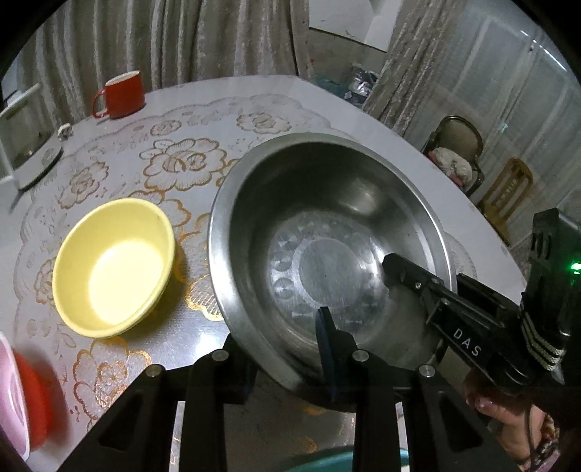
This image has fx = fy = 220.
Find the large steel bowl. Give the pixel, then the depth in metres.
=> column 326, row 232, 0.170 metres
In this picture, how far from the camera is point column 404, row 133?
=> approx. 1.826 metres
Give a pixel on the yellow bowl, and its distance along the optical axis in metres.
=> column 112, row 264, 0.154 metres
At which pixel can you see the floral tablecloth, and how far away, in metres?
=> column 181, row 163, 0.239 metres
